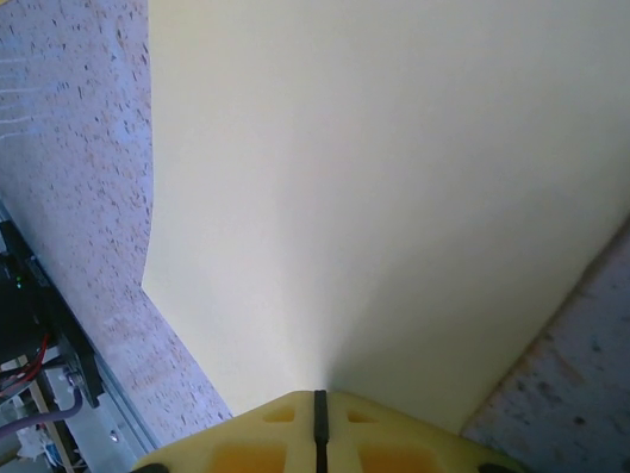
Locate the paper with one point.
[409, 166]
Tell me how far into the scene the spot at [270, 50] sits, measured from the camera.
around 7.3 centimetres
